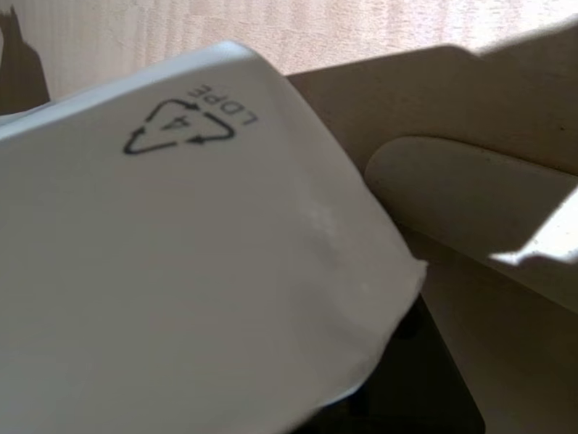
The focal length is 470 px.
Q1. What's the range from the camera to the spot at (484, 131) in millimeters?
A1. 97 millimetres.

Q2. What's the z-distance of the spot at (307, 20) from the camera in millimeters?
A2. 121 millimetres.

Q3. Of the two, the spot at (247, 1) and the spot at (558, 244), which one is farther back?
A3. The spot at (247, 1).

Q4. Distance of the spot at (401, 199) from the lens in millimeters?
A4. 115 millimetres.

Q5. Depth to the spot at (484, 406), please. [millimeters]
A5. 114 millimetres.

